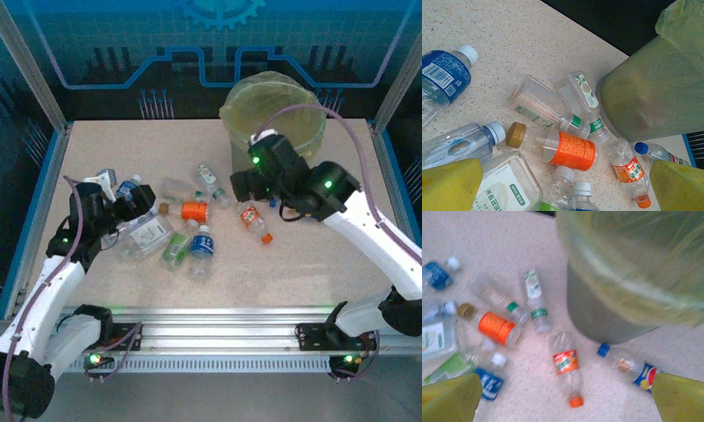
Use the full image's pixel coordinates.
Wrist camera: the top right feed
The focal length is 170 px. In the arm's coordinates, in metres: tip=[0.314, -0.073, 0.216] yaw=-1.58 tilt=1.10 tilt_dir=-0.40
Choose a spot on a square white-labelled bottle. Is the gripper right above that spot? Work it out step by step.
Square white-labelled bottle: at (505, 186)
Spot straight below the gripper: (488, 183)
Offset right in the image ≈ 0.022 m
Offset up in the image ≈ -0.003 m
Image right, in the arm's axes = (cos(yaw), sin(yaw)) = (cos(-1.58), sin(-1.58)) = (-0.009, -1.000)
Image up, in the arm's axes = (-sin(yaw), cos(yaw)) = (1.000, -0.009)
Move = offset right · image right + offset up · image up = 0.022 · (-0.009, -1.000) + (-0.003) · (1.000, -0.009) = (-0.003, -0.022) m
Target = tip + move = (0.314, -0.073) + (-0.003, -0.022) = (0.311, -0.095) m
Length of the move = √((-0.003)² + (-0.022)²) = 0.022 m
Lined up (within 0.02 m)? 0.022 ≥ 0.02, so no
